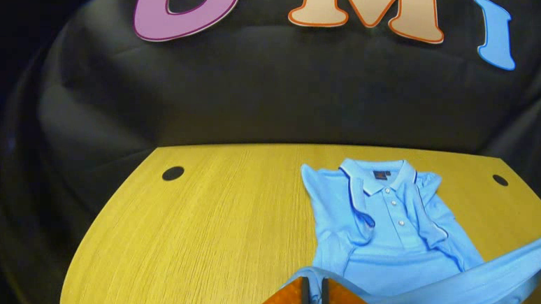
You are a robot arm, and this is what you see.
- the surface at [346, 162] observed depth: 43.0cm
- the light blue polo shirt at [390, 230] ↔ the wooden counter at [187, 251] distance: 30.0cm
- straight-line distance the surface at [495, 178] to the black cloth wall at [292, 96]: 56.3cm
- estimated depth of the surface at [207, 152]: 54.6cm
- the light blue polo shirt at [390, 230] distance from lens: 26.8cm
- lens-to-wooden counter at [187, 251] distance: 28.0cm
